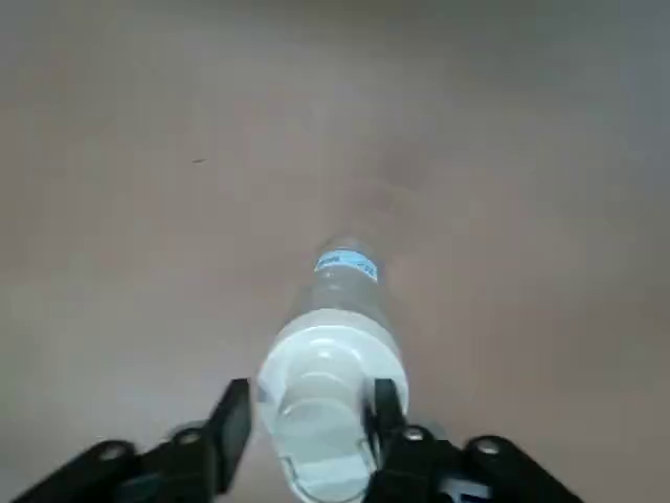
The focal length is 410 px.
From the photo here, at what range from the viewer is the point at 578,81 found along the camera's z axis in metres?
0.337

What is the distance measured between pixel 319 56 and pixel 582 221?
27.2cm

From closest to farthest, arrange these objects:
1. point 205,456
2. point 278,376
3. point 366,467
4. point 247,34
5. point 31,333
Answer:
point 205,456, point 366,467, point 278,376, point 247,34, point 31,333

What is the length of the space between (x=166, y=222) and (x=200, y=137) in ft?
0.277

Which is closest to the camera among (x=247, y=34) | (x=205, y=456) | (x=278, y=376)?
(x=205, y=456)

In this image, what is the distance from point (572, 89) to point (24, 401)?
604mm

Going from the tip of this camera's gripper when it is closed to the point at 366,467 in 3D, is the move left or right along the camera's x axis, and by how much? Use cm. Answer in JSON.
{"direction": "right", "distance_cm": 1.8}

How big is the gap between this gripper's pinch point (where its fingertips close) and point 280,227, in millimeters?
234

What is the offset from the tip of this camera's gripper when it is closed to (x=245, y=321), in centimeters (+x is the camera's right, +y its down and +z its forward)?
(-7.9, 1.1, 23.5)

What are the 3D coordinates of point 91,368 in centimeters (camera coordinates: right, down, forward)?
(-24.8, 11.7, 40.8)

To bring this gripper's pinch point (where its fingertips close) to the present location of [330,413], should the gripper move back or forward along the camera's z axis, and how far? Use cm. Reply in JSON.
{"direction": "back", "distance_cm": 3.4}

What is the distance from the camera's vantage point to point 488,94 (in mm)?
343

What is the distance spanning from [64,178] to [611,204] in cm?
49.6

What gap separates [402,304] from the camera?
38.0 cm

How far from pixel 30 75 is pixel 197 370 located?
307 millimetres

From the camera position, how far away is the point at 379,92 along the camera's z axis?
34.6cm

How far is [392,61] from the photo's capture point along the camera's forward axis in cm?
34.1

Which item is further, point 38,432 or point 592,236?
point 38,432

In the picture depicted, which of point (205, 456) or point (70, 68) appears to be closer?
point (205, 456)

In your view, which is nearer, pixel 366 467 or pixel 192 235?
pixel 366 467

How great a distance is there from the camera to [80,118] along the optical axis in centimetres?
36.2

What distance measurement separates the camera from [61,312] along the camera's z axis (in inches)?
15.66

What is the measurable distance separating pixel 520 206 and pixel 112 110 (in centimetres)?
37.4

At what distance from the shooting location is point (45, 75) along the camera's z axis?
35.6cm

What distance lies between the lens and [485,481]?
0.305 ft

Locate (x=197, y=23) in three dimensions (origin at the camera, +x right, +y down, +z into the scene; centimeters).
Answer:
(-11.8, -19.6, 34.3)

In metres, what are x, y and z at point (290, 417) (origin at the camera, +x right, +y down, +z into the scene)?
(-0.014, 0.050, 0.122)
